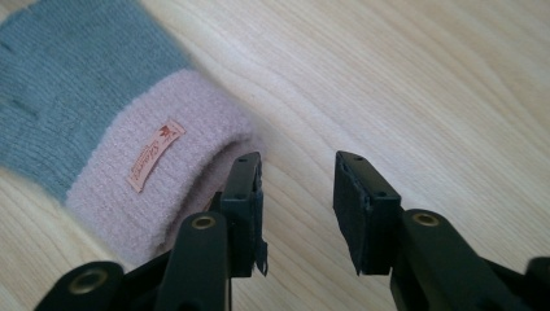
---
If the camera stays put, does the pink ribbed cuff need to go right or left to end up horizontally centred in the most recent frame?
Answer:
right
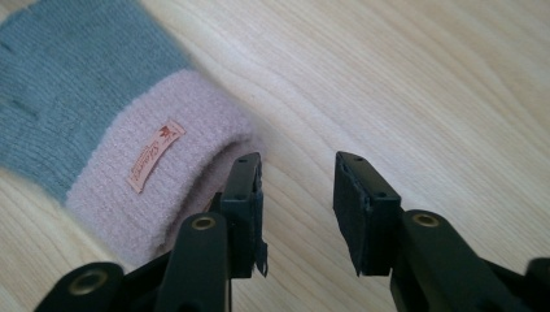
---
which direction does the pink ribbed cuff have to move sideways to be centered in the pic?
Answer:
right
